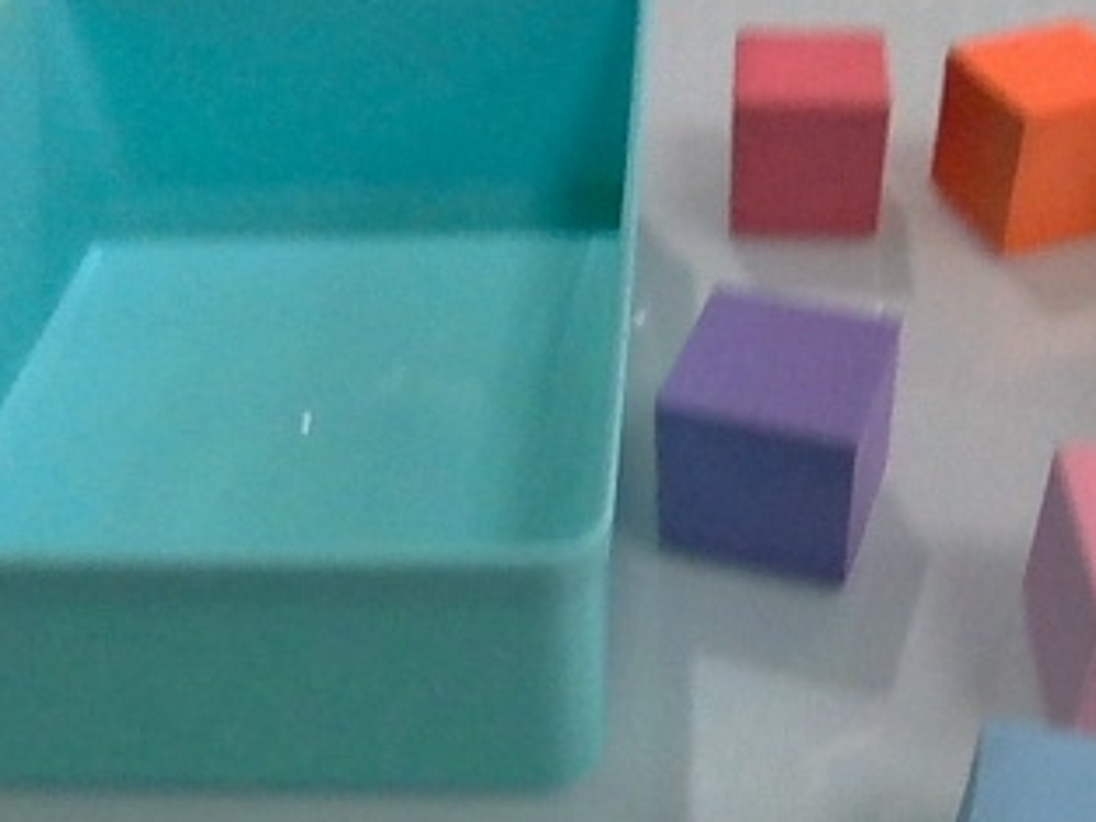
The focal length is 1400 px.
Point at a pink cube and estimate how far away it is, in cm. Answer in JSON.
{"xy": [814, 99], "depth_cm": 51.2}
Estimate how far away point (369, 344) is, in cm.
51.8
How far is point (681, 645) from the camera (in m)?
0.410
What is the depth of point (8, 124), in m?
0.501
